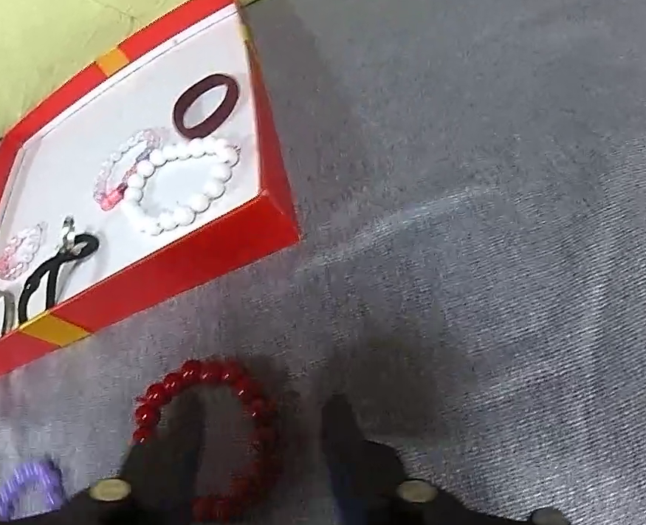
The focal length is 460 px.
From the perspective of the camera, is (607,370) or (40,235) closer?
(607,370)

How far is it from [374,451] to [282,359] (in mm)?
69

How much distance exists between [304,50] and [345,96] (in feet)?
0.217

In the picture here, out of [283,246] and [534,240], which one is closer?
[534,240]

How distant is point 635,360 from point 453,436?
0.204 feet

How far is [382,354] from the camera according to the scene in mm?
145

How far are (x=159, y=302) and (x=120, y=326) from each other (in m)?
0.025

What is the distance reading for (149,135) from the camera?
10.18 inches

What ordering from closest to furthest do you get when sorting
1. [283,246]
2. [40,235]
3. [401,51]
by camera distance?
1. [283,246]
2. [401,51]
3. [40,235]

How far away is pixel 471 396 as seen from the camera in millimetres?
127

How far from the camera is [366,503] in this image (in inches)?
2.99

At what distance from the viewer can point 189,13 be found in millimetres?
324

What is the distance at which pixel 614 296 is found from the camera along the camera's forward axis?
0.124m

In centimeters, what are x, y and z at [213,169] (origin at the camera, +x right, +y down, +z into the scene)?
(-5.1, -4.5, 20.8)

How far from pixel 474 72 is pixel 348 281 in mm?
125

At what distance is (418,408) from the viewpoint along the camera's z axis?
5.17 inches

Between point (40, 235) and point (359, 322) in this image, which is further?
point (40, 235)

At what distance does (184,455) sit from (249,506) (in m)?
0.056

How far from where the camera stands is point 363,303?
0.156 metres

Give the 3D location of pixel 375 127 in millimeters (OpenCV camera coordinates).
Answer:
(25, -62, 202)

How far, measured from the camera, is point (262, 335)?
0.542 feet

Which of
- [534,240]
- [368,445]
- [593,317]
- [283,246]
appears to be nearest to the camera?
[368,445]

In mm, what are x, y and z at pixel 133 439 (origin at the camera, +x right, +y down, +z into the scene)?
(-73, 70, 158)
